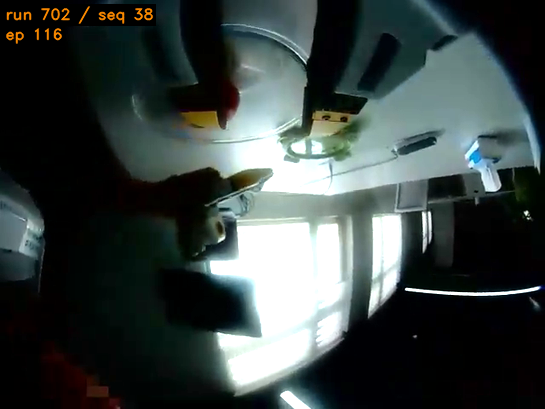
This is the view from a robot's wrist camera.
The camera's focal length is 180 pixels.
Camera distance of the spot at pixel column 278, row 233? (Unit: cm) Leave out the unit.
164
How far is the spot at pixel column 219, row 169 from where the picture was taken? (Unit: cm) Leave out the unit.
54
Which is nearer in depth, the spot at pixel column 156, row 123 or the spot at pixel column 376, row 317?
spot at pixel column 156, row 123
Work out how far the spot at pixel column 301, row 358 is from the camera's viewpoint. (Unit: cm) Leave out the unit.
167
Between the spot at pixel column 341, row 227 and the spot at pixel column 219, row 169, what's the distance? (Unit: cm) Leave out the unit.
198
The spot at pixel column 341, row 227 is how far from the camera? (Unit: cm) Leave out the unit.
216
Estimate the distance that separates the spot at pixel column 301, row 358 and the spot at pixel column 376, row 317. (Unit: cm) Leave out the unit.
195
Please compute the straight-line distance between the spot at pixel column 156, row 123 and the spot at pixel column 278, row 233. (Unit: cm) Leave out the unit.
153
